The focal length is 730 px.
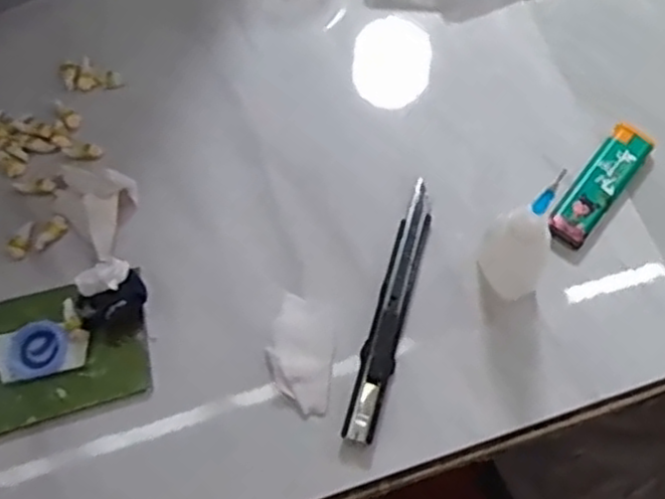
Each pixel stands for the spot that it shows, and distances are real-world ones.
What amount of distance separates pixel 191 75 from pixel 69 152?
0.275 ft

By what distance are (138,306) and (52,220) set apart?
7.4cm

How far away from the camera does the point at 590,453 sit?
1.921 feet

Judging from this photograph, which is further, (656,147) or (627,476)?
(627,476)

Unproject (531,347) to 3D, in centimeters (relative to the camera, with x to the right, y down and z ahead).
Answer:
(9.8, 4.8, 35.8)

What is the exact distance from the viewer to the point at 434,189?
15.45 inches

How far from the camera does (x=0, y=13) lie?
439 millimetres

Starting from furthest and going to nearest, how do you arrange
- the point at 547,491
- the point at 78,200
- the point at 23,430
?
1. the point at 547,491
2. the point at 78,200
3. the point at 23,430

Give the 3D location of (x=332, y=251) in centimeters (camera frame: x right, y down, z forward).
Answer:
(0.0, 0.1, 37.8)

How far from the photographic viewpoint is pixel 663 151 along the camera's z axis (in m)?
0.402

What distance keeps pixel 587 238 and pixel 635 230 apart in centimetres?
2.7

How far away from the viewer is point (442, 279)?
14.62 inches

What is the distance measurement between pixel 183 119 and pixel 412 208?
5.61 inches

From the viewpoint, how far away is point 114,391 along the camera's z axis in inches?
13.86

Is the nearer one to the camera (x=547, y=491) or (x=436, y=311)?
(x=436, y=311)

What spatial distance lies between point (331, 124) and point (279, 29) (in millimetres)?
74

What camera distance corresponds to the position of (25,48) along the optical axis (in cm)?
45.0

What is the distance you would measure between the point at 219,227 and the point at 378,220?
8.5cm

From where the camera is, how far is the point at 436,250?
0.377 meters

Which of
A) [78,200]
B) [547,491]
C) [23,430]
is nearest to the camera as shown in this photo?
[23,430]

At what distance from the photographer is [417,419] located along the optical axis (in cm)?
34.7

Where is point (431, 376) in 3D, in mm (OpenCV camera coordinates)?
(48, 62, 354)

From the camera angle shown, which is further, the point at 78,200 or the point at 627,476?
the point at 627,476
